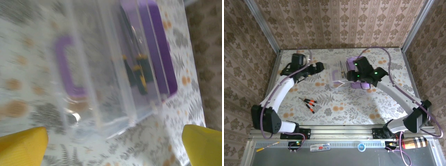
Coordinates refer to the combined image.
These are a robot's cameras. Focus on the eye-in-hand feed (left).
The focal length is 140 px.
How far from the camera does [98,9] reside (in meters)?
0.339

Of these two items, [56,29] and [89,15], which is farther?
[89,15]

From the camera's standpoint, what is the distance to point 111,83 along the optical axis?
0.337 meters

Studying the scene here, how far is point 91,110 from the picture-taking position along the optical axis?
29.6cm

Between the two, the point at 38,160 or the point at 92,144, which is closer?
the point at 38,160

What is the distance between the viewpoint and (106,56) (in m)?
0.337

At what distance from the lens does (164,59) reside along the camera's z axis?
0.377m

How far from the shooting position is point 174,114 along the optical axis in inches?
19.29

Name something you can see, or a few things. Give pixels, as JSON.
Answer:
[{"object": "clear tray", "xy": [114, 100]}]

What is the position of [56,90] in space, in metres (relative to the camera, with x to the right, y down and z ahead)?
(-0.107, 0.013, 0.257)

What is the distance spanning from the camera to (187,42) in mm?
625

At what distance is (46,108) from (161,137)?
0.356 m

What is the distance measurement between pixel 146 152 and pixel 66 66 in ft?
1.041

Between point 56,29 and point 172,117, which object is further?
point 172,117

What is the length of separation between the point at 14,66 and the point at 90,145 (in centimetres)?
20.6

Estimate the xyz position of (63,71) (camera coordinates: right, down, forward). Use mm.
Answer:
(-97, -23, 270)

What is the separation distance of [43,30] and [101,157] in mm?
289

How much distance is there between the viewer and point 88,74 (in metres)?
0.302
